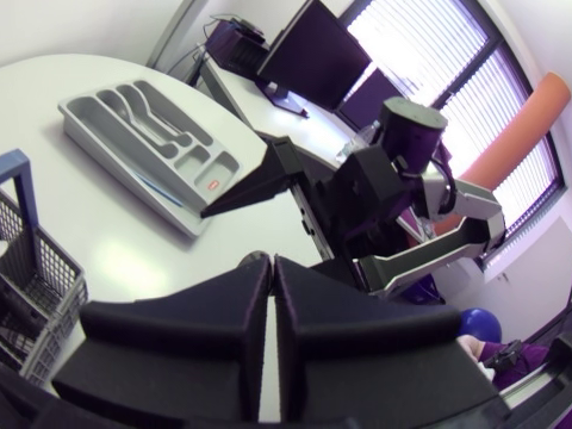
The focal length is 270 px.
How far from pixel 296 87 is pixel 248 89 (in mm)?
248

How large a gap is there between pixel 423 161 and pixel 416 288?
8.657 ft

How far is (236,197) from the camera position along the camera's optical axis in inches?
8.21

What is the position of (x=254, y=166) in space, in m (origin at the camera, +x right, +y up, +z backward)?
(-0.089, 0.136, -0.752)

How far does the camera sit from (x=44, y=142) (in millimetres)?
319

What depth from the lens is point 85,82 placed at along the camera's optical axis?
0.468 metres

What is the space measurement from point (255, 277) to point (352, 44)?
1499mm

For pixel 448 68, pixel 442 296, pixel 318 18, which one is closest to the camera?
pixel 318 18

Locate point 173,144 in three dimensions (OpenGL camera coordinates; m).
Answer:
(-0.226, 0.138, -0.496)

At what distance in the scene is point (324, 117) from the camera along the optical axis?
1.893 meters

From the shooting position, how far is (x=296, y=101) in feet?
5.194

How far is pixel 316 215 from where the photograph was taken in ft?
0.733

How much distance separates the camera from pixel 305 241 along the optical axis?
0.680 meters

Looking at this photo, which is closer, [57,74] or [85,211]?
[85,211]

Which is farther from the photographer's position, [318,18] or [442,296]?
[442,296]

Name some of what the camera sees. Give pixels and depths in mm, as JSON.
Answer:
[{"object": "organizer", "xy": [145, 125], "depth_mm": 535}]

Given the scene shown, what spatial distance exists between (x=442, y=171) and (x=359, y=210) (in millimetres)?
123

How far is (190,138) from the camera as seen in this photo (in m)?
0.549
